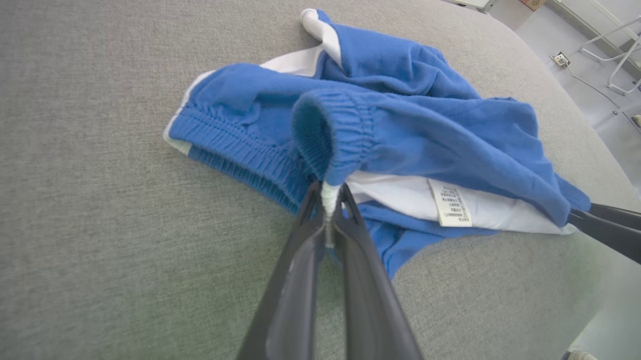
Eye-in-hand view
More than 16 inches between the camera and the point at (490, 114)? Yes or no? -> No.
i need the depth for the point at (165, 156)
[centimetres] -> 13 centimetres.
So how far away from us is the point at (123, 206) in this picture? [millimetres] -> 112 millimetres.
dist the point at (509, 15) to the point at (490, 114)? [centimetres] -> 207 centimetres.
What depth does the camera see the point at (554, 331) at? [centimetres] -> 18 centimetres.
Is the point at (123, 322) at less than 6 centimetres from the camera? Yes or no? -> No.
